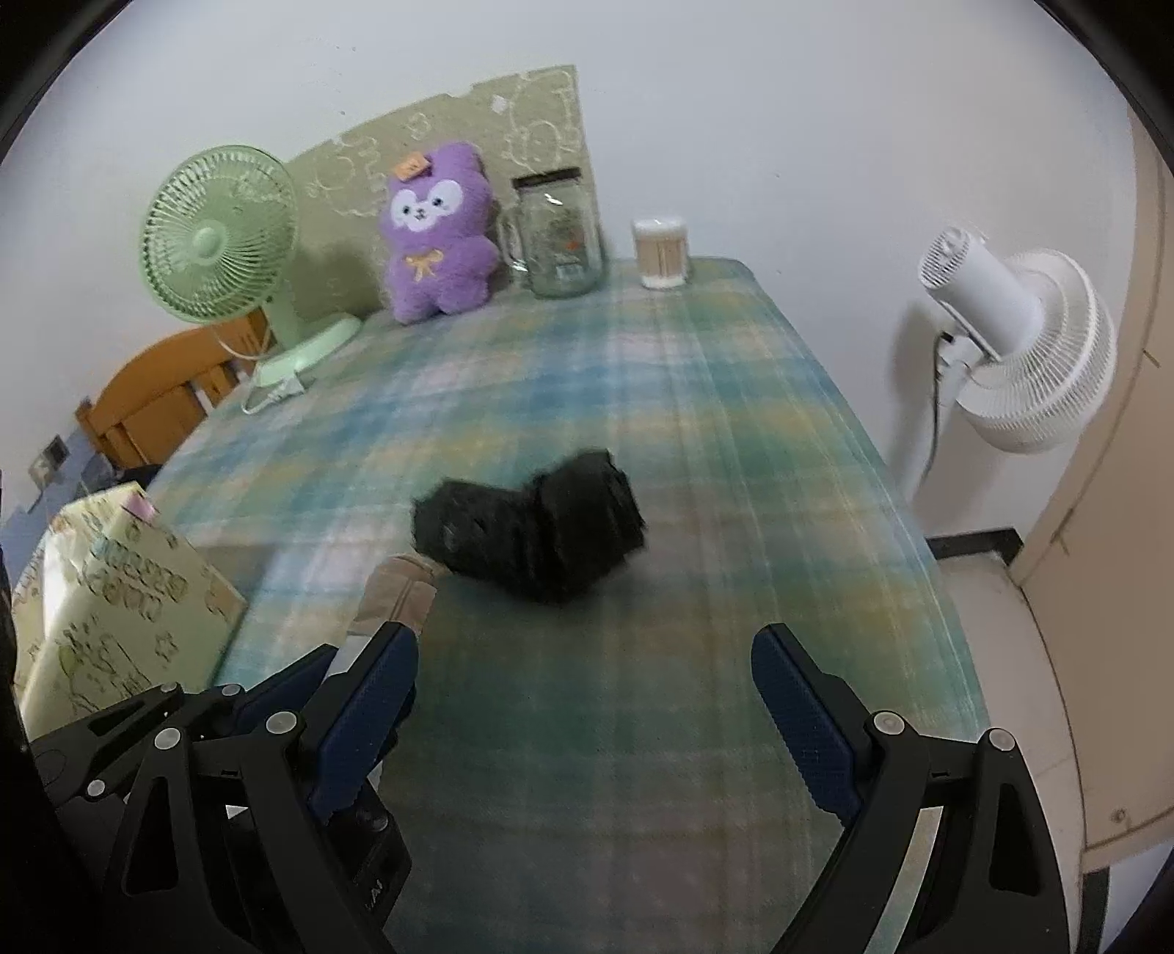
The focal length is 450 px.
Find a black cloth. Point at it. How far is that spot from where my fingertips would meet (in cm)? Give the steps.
Where the fingertips would meet: pixel (587, 629), depth ≈ 12.9 cm
Black cloth: pixel (544, 541), depth ≈ 16.3 cm
Forward = object depth − fingertip depth = 16.3 − 12.9 = 3.4 cm
Right of the fingertips ≈ -1.5 cm
Down from the fingertips ≈ -2.3 cm
Distance = √(forward² + right² + down²) = √(3.4² + (-1.5)² + (-2.3)²) = 4.4 cm
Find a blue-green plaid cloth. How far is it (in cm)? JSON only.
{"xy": [593, 780], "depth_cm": 12.6}
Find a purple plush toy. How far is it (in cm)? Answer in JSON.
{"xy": [434, 223], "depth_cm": 40.3}
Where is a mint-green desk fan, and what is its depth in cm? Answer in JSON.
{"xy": [238, 249], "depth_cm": 31.4}
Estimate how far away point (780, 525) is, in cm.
18.6
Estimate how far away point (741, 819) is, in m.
0.11
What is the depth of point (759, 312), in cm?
34.8
